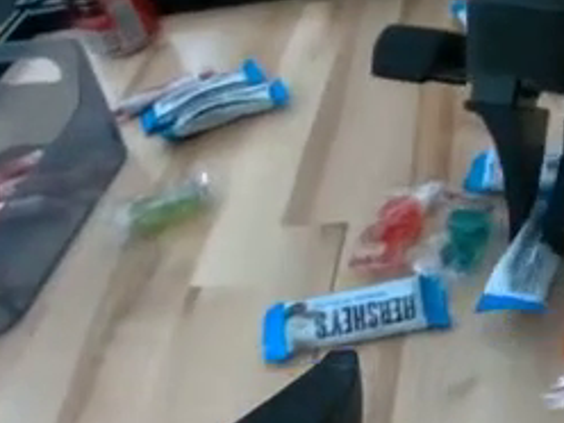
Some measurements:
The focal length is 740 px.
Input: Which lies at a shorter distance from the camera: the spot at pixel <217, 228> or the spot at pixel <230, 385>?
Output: The spot at pixel <230, 385>
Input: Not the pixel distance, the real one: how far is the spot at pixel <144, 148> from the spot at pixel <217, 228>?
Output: 4.8 inches
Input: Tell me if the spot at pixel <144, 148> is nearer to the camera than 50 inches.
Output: Yes
